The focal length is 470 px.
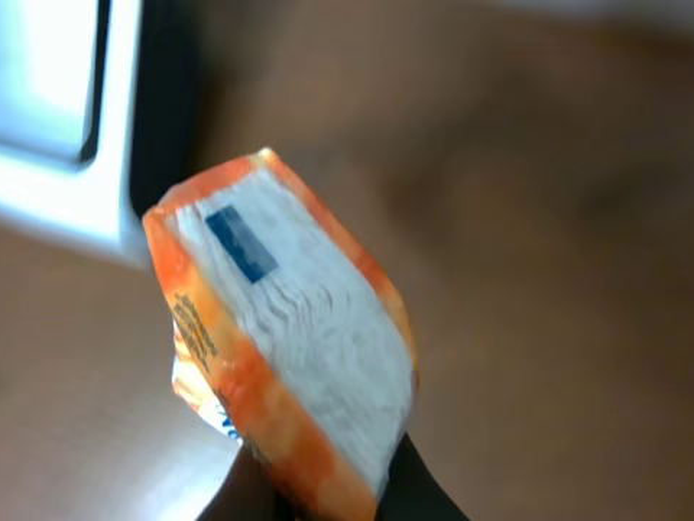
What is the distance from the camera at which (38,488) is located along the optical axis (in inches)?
8.65

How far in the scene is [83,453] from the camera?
0.724 ft

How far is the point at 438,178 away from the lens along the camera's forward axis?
0.741 ft

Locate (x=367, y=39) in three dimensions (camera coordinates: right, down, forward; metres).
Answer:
(0.010, -0.109, 0.233)

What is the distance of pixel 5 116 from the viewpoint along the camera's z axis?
0.16 metres

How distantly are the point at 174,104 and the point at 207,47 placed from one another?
4.4 centimetres

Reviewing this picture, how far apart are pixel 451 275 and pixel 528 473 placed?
0.09 metres

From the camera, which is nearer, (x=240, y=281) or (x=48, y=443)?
(x=240, y=281)

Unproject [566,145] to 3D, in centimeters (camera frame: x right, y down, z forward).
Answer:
(10.2, -5.4, 22.5)

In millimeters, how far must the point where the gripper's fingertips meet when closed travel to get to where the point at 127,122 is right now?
128

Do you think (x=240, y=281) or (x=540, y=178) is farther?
(x=540, y=178)

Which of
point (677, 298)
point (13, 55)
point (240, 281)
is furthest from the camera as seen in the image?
point (677, 298)

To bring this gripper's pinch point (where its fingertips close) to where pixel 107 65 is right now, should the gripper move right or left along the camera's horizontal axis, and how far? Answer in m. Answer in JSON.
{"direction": "left", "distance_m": 0.074}

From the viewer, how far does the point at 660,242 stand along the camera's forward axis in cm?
22.0

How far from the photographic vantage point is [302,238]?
0.07 meters

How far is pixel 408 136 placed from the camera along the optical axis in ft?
0.75

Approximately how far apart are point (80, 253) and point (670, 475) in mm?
292

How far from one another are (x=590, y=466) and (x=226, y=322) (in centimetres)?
21.1

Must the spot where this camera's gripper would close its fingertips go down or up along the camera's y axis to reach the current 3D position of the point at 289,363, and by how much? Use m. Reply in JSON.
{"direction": "up", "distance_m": 0.021}

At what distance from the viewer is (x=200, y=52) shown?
0.771 feet

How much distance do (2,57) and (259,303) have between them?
6.17 inches

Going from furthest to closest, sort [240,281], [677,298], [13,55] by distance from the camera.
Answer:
[677,298] > [13,55] > [240,281]

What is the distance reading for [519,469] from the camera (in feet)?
0.70

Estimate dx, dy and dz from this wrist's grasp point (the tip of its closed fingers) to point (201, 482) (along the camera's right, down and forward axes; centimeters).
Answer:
(-6.2, 7.1, 12.3)

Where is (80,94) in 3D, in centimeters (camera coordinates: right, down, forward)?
(-9.0, -5.6, 15.2)

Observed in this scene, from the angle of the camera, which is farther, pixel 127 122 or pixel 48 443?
pixel 48 443

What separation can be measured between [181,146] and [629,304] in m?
0.22
